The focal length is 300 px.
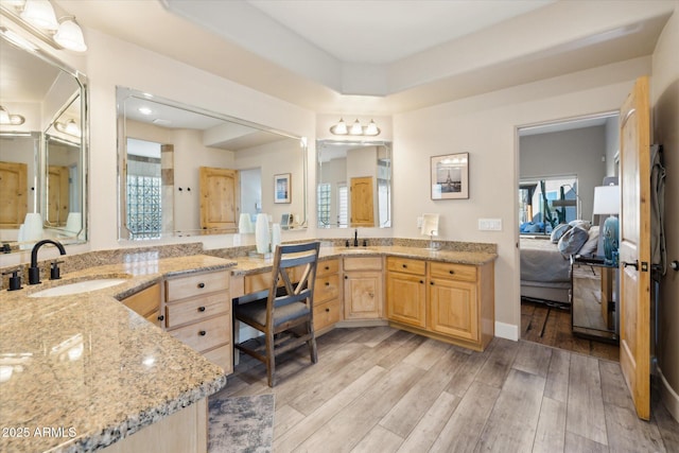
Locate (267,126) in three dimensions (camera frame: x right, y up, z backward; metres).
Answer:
(-0.73, 1.01, -3.07)

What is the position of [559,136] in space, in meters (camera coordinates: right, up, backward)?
(4.46, 1.83, -6.14)

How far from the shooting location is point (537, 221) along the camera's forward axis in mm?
6609

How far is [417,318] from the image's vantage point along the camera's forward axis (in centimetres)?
303

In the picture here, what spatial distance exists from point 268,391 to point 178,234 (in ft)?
4.59

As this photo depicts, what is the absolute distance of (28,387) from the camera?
0.61 meters

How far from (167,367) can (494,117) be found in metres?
3.35

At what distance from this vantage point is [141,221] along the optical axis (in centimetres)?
226

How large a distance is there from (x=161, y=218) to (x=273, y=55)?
156 centimetres

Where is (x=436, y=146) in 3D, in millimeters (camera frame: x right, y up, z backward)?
(1091, 894, -3408)

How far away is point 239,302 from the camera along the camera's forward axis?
286 cm

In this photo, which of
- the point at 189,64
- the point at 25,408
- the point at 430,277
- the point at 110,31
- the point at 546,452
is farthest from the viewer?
the point at 430,277

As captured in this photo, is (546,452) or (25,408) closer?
(25,408)

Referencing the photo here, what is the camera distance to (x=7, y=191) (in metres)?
1.48

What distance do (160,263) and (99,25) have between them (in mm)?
1616

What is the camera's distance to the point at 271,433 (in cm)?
174

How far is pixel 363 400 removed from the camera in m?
2.02

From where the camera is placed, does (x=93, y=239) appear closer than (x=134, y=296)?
No

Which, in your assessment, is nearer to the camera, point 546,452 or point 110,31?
point 546,452

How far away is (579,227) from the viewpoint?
384cm

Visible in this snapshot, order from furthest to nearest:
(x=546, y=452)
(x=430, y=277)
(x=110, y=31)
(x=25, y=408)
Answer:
1. (x=430, y=277)
2. (x=110, y=31)
3. (x=546, y=452)
4. (x=25, y=408)

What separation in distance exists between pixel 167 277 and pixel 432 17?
2.73 metres

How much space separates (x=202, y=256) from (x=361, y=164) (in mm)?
2084
